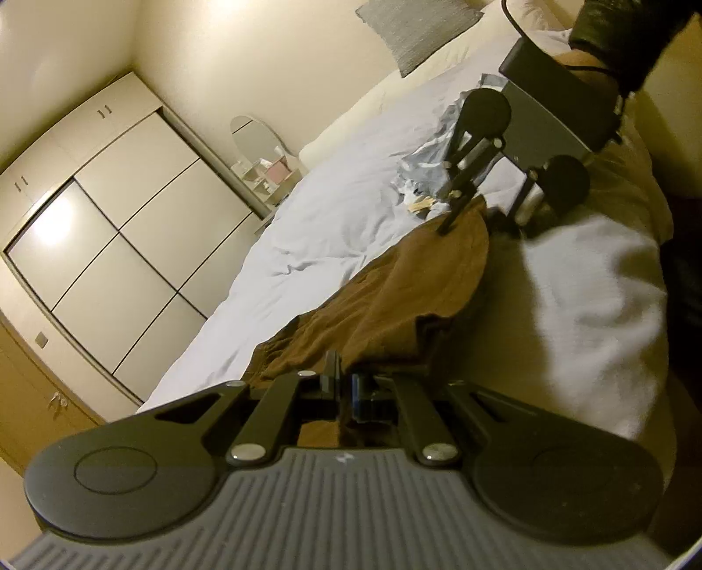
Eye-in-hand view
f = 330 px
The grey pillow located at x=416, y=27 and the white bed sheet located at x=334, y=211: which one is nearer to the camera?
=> the white bed sheet
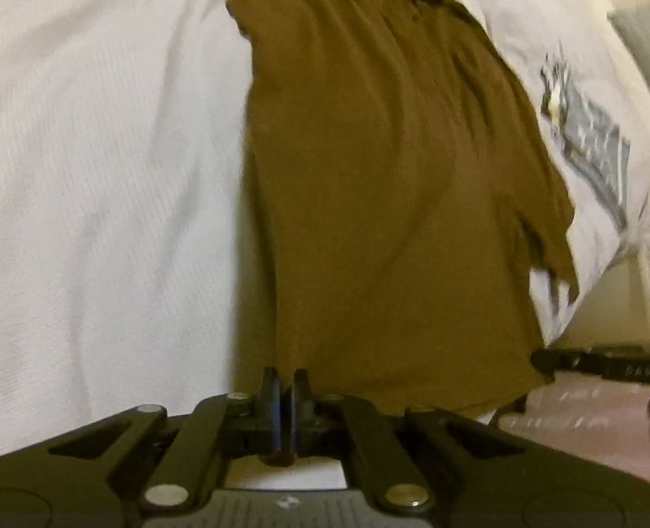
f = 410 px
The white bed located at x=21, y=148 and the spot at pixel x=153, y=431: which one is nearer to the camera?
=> the spot at pixel x=153, y=431
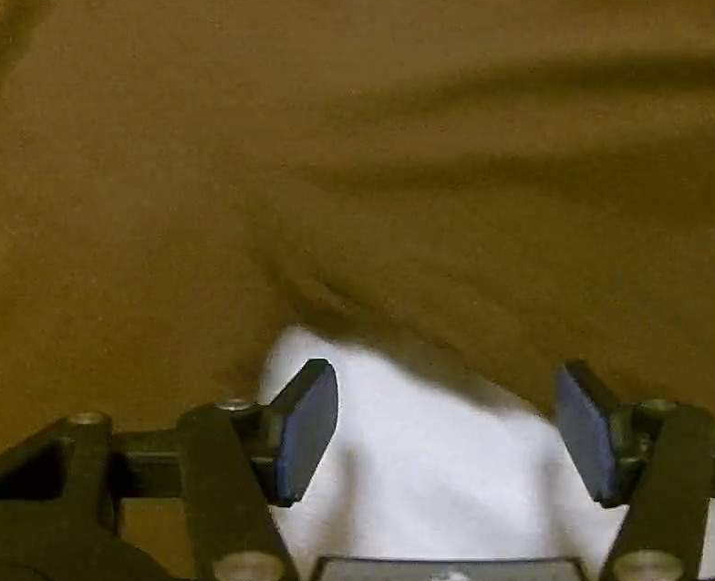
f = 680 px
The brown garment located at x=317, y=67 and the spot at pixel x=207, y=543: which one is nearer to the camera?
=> the spot at pixel x=207, y=543
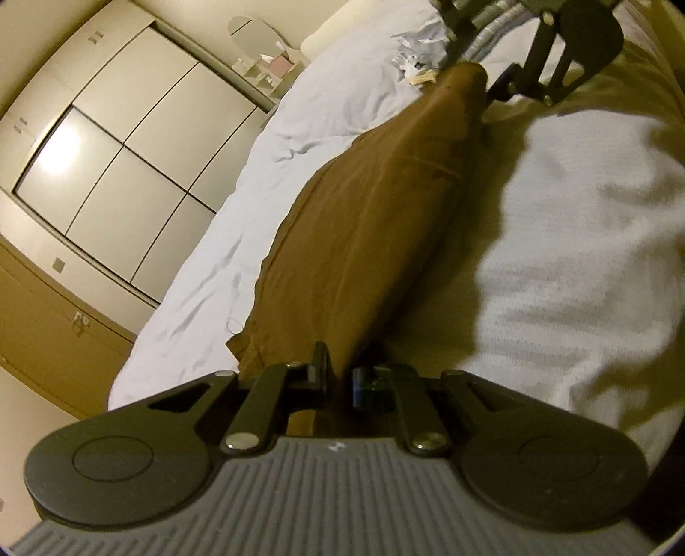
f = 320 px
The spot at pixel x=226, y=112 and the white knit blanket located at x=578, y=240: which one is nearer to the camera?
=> the white knit blanket located at x=578, y=240
